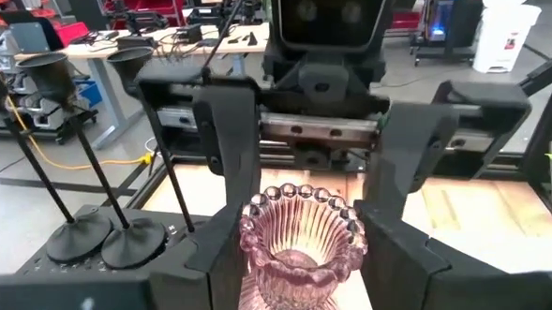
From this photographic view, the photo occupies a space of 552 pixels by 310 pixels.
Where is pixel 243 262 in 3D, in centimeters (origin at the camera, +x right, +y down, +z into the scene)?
(-1.0, 3.3, 9.3)

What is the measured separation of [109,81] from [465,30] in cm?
381.9

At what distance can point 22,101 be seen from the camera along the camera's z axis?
8.007 ft

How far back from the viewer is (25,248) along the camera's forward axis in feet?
5.56

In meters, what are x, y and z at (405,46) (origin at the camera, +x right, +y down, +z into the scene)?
(1.804, -1.517, 4.272)

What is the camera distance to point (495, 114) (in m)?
0.13

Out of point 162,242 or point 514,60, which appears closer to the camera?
point 162,242

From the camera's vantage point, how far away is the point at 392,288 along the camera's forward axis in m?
0.07

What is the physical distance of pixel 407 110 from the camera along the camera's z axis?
0.13 meters

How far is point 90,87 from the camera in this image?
3101 mm

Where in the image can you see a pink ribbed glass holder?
(299, 244)

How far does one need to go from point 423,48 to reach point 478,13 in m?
0.68

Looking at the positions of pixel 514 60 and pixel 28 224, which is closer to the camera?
pixel 28 224

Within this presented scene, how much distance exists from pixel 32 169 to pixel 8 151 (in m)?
0.55

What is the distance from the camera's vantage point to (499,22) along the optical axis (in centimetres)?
311.1

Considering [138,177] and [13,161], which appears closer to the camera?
[138,177]

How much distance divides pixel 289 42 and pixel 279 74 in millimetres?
16

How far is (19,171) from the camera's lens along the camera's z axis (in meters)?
2.37
